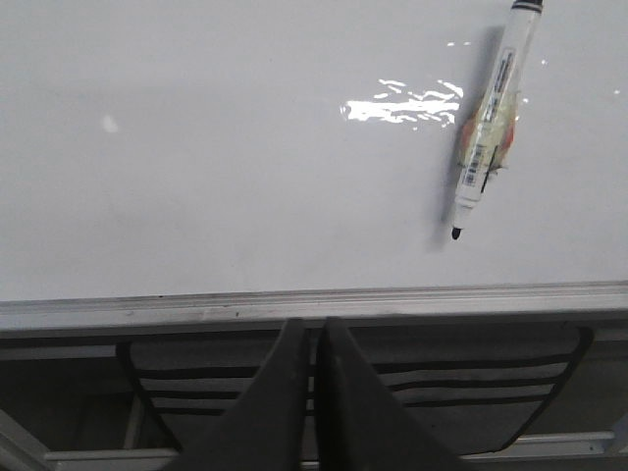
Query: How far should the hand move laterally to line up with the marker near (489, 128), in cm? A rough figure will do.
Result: 10 centimetres right, roughly.
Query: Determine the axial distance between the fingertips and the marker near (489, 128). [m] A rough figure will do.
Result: Roughly 0.16 metres ahead of the tips.
